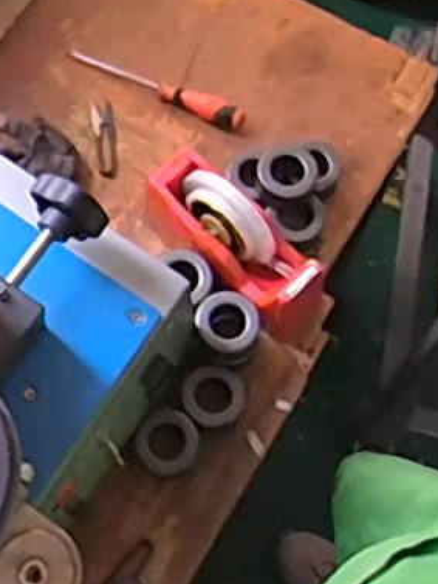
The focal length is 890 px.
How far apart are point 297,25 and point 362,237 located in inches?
24.30

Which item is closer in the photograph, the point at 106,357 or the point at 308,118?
the point at 106,357

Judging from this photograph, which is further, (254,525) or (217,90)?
(254,525)

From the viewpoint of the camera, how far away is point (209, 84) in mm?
1011

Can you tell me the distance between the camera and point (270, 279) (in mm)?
885

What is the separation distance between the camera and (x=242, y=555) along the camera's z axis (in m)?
1.446

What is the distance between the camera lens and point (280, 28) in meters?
1.021

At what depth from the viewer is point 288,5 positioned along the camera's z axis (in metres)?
1.052

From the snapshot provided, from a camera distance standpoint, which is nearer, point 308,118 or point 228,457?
point 228,457

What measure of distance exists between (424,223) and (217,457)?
65.6 cm

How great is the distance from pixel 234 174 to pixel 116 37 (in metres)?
0.223

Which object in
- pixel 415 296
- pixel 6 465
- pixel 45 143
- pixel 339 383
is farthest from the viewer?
pixel 339 383

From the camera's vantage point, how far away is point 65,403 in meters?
0.715

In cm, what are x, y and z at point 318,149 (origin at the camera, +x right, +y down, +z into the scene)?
(10.6, -15.3, 95.5)

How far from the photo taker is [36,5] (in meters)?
1.039

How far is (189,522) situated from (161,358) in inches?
7.14

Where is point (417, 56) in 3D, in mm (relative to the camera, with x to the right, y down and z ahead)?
(228, -272, 1028)

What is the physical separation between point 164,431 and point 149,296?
0.176 meters

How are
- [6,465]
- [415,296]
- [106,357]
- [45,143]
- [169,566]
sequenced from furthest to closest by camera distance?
[415,296]
[45,143]
[169,566]
[106,357]
[6,465]

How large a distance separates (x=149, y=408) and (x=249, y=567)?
706 mm

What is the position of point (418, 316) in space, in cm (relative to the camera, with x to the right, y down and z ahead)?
(28.5, 3.4, 131.3)

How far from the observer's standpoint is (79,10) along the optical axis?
1026mm

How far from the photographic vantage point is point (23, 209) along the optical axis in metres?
0.723
